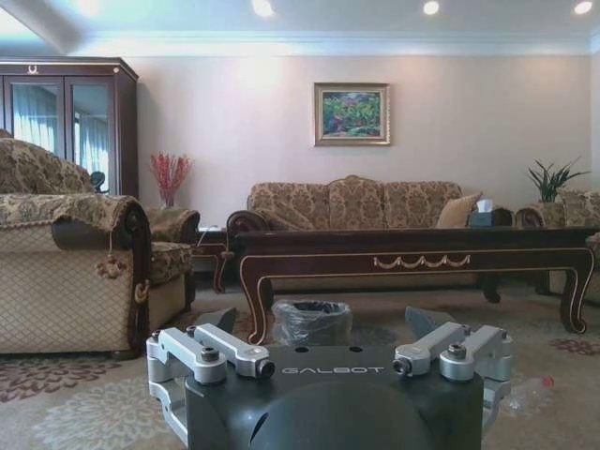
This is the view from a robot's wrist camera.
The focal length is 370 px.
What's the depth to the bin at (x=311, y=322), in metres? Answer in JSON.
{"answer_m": 1.10}
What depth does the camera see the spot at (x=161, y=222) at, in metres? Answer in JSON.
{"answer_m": 2.23}
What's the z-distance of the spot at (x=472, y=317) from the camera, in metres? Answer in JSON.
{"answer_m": 2.05}
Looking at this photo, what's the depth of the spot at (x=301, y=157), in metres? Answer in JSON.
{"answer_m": 3.76}
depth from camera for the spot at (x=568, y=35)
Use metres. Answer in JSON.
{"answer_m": 3.85}
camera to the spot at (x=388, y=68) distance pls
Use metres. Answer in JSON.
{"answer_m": 3.79}
